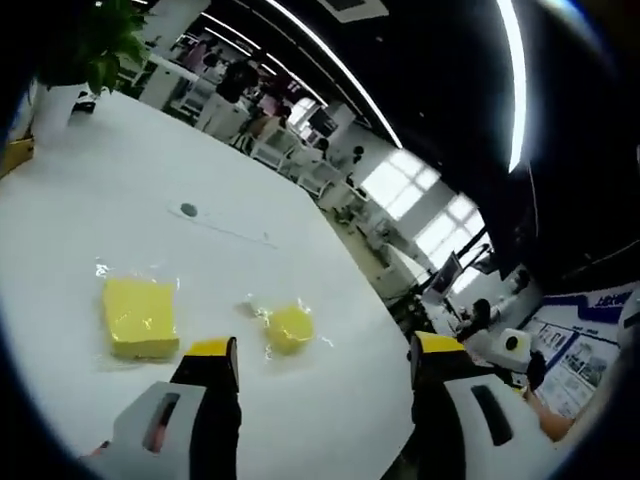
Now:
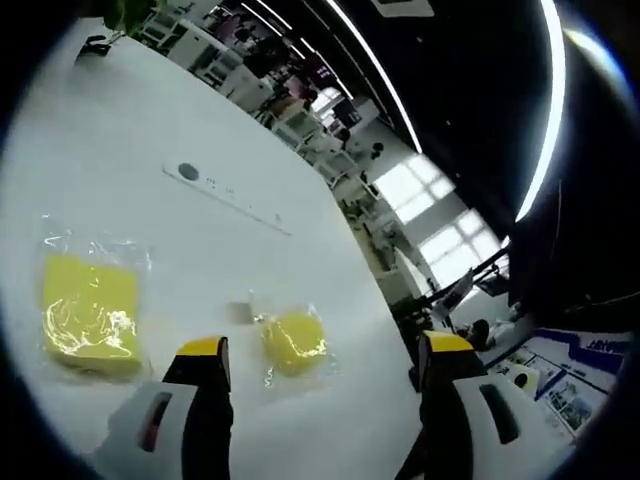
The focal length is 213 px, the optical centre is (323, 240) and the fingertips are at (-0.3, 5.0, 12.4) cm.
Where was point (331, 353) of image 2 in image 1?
[322, 336]
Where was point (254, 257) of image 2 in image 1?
[251, 269]
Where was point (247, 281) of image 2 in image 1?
[247, 287]
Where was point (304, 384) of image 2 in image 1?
[300, 360]
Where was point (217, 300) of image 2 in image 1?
[226, 302]
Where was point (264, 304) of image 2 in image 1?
[262, 301]
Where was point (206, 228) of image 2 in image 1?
[211, 252]
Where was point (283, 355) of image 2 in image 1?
[280, 339]
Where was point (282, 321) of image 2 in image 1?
[277, 315]
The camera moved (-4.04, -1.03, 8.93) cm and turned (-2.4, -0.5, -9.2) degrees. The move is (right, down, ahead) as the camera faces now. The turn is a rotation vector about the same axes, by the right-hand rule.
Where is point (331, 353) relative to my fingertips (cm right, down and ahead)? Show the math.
In image 1: (322, 336)
Lens distortion: too large to triangulate
Estimated depth ≈ 31.6 cm
Right of the camera ≈ 1.3 cm
Down from the camera ≈ 18.7 cm
From the fingertips = (right, down, depth) − fingertips = (1.3, 18.7, 31.6) − (-0.3, 5.0, 12.4) = (1.6, 13.7, 19.2) cm
Would closing now pinch that exact spot? no
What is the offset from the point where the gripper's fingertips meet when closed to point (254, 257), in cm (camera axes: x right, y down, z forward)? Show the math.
In image 1: (251, 269)
Lens distortion: too large to triangulate
Estimated depth ≈ 31.1 cm
Right of the camera ≈ -10.5 cm
Down from the camera ≈ 2.6 cm
From the fingertips = (right, down, depth) − fingertips = (-10.5, 2.6, 31.1) − (-0.3, 5.0, 12.4) = (-10.2, -2.4, 18.7) cm
Would closing now pinch that exact spot? no
